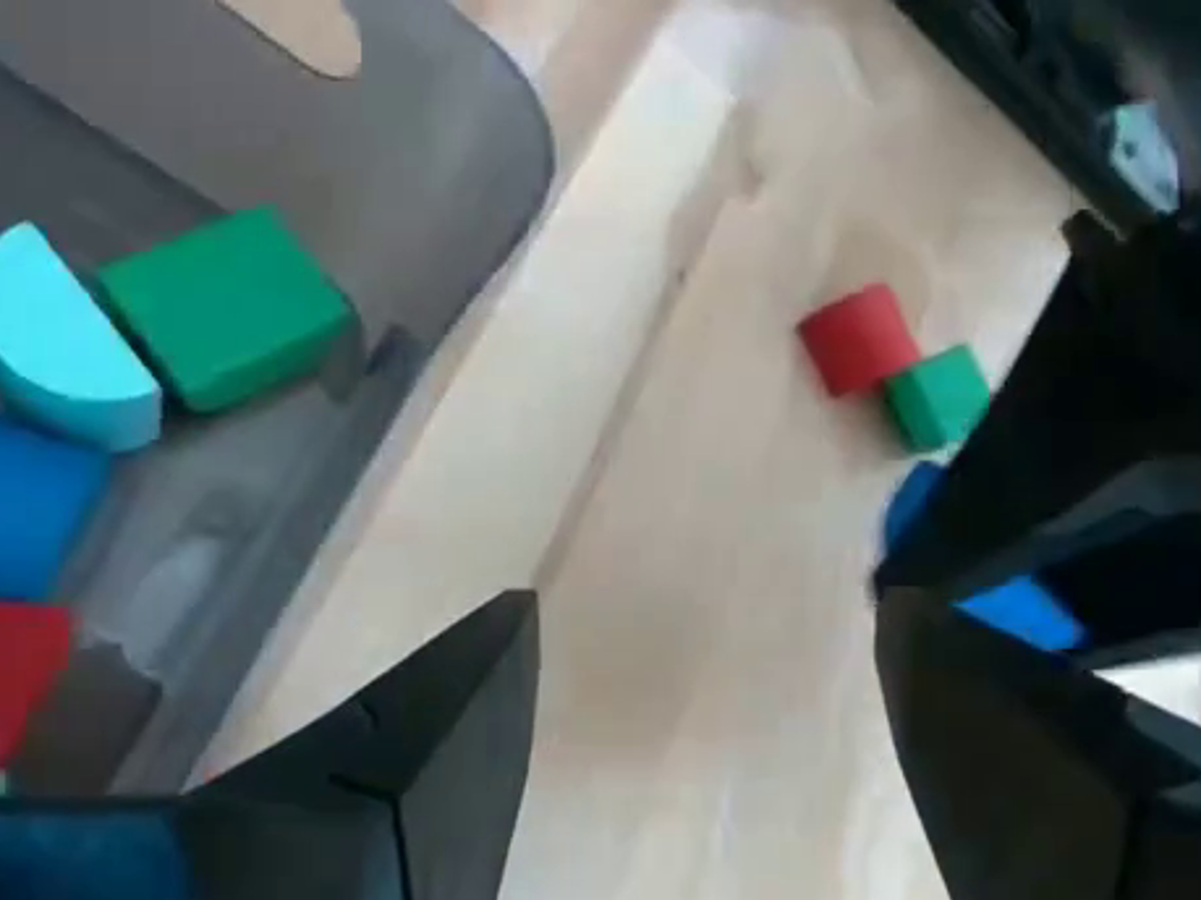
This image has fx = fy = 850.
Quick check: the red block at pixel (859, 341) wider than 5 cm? no
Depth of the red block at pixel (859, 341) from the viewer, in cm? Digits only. 27.4
